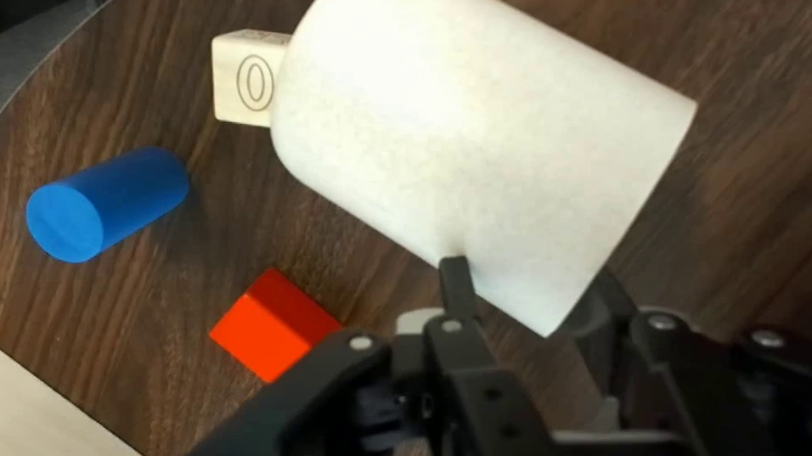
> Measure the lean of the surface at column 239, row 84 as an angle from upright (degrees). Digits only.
89
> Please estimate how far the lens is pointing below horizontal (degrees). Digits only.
66
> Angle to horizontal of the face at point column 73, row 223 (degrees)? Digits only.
2
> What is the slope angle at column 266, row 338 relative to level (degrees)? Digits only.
2
